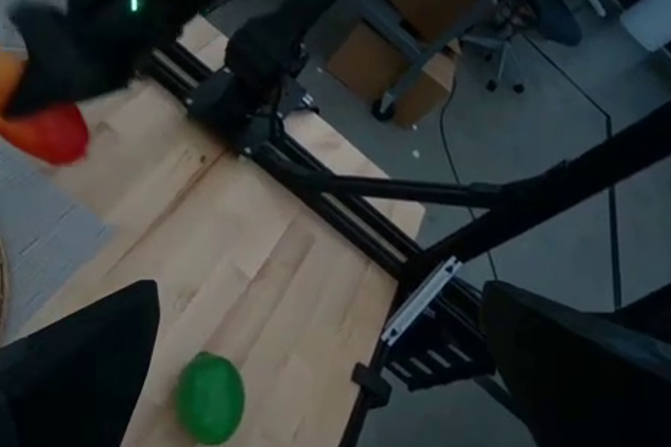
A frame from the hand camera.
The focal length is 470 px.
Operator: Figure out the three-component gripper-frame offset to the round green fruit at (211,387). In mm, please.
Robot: left by 81 millimetres, then down by 251 millimetres, then forward by 277 millimetres
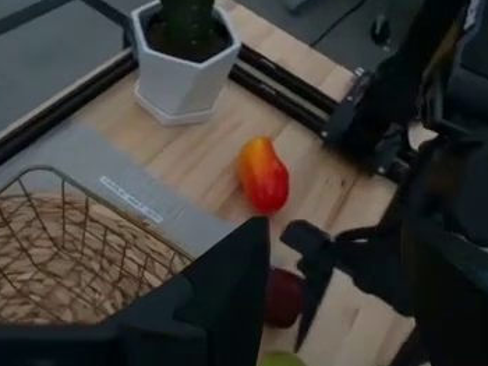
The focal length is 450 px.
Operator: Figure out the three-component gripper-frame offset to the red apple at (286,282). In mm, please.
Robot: left by 27 millimetres, then down by 254 millimetres, then forward by 347 millimetres
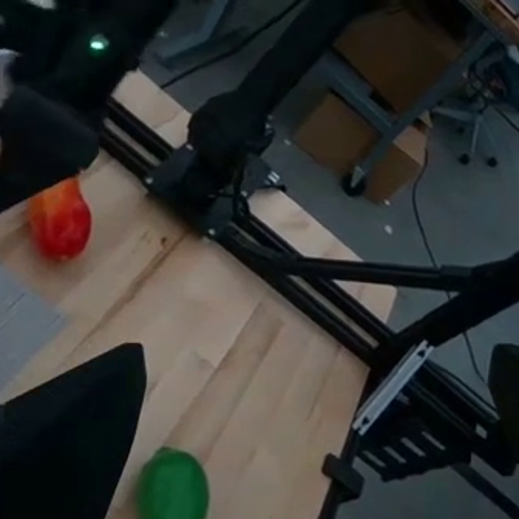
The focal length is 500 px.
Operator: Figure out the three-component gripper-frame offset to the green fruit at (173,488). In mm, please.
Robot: left by 107 millimetres, then down by 279 millimetres, then forward by 269 millimetres
